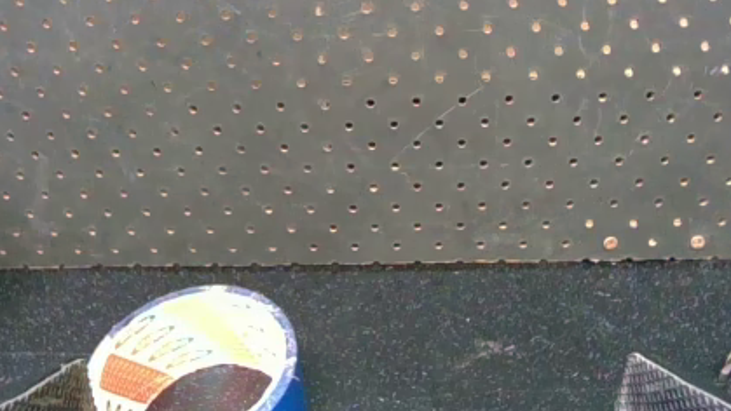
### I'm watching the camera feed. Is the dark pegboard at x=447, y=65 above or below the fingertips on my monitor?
Above.

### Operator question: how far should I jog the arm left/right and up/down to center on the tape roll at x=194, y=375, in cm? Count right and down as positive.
(-8.6, 15.1)

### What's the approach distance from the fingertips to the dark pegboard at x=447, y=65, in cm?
23.5

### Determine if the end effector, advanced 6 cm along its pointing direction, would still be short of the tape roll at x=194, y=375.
Yes.

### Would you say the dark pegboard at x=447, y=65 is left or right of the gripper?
right

